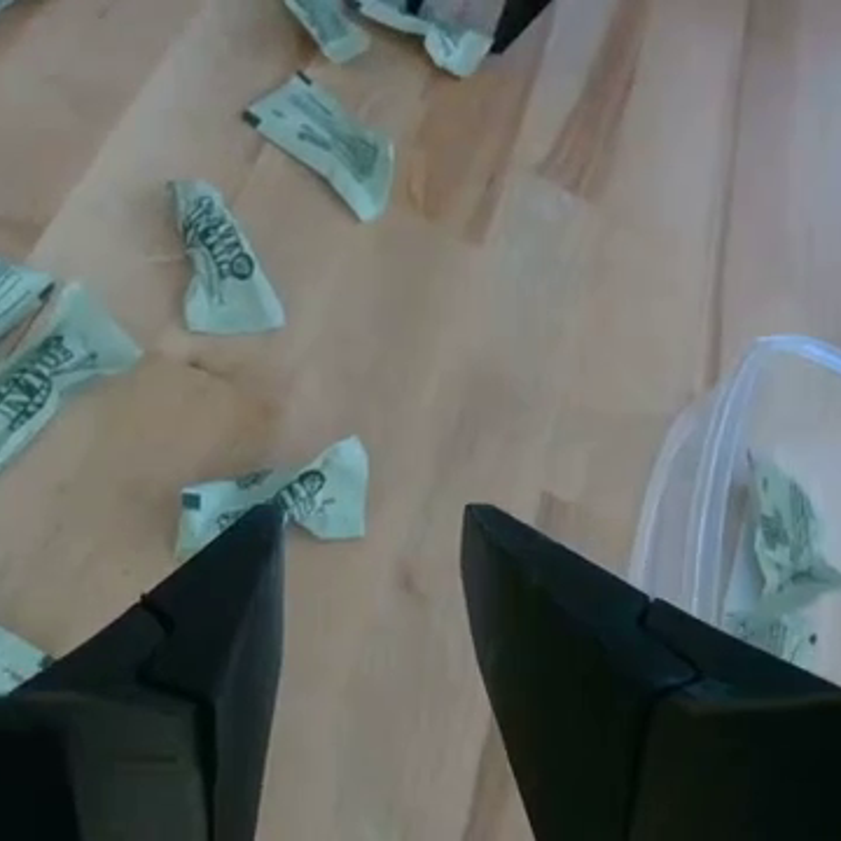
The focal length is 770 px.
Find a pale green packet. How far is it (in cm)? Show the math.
Pixel: (304, 120)
Edge pixels: (272, 91), (389, 191)
Apparent size = sqrt((389 - 272)^2 + (191 - 91)^2) = 154 px
True size ≈ 5.7 cm
Distance = focal length * true size / apparent size = 770 * 5.7 / 154 = 28.5 cm
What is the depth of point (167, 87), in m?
0.266
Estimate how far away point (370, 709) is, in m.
0.207
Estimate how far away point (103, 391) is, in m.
0.219
